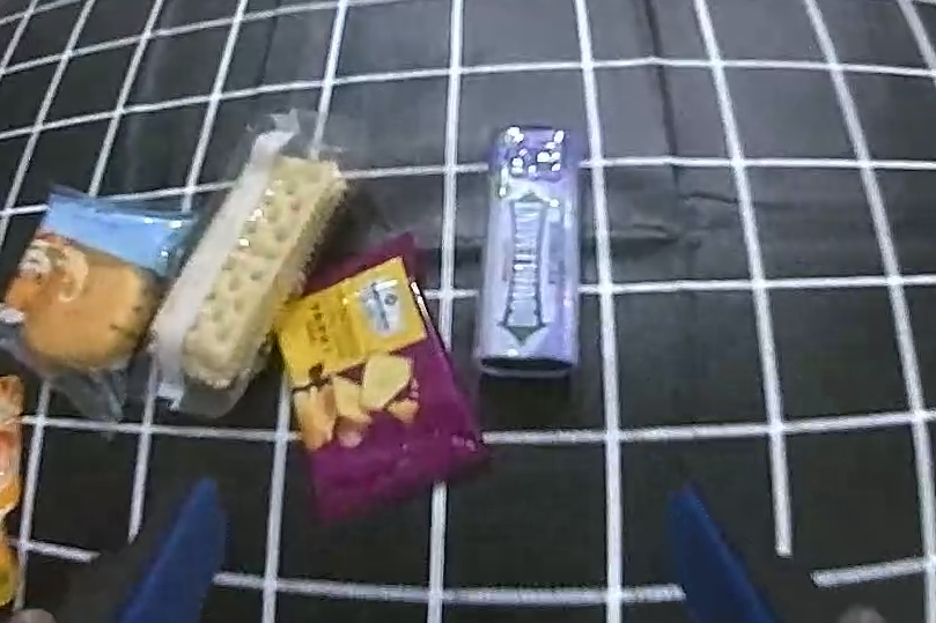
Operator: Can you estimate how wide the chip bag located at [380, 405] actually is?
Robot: 50 mm
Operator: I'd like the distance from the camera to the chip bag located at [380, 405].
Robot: 208 mm
